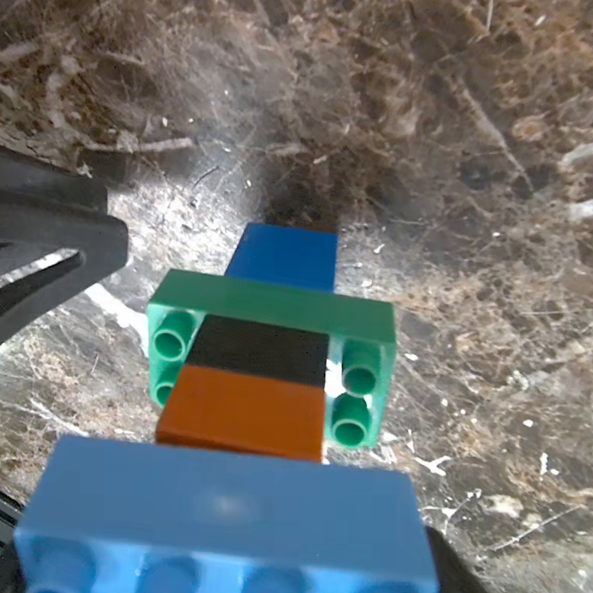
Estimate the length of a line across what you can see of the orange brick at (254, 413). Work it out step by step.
Actual size ≈ 3.1 cm
Edges: (167, 403), (323, 421)
Apparent size = √((323 − 167)² + (421 − 403)²) = 157 px
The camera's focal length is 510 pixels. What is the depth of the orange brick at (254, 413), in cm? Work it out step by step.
Depth = focal length × actual size / apparent size = 510 × 3.1 / 157 = 10.1 cm
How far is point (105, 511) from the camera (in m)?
0.081
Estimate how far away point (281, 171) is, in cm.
17.9
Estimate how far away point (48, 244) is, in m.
0.148
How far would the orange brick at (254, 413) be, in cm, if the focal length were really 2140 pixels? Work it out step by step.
Depth = focal length × actual size / apparent size = 2140 × 3.1 / 157 = 42.3 cm
